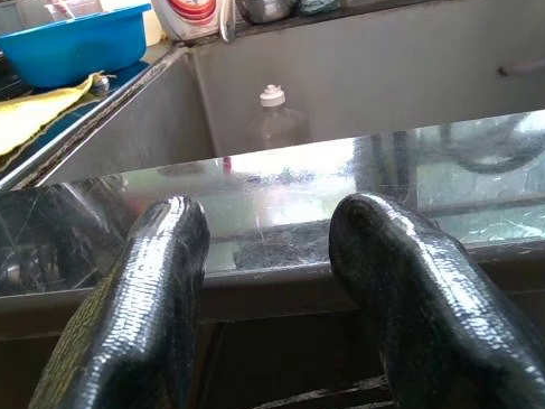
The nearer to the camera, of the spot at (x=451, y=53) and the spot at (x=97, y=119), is the spot at (x=97, y=119).
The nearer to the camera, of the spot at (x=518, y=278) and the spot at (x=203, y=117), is the spot at (x=518, y=278).
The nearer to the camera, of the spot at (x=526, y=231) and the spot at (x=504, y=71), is the spot at (x=526, y=231).
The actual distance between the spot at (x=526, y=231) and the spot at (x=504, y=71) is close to 52.5 centimetres.
